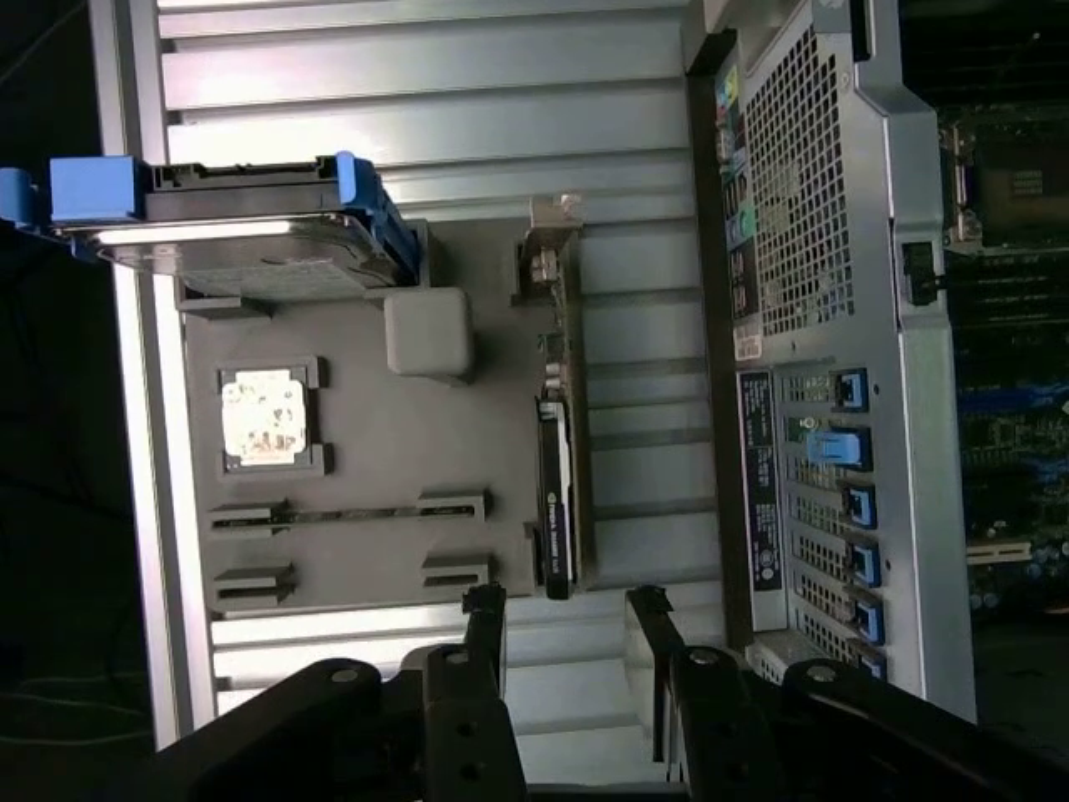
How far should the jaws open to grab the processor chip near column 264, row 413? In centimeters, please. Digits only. 4.4
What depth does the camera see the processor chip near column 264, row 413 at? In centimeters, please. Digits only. 34.6
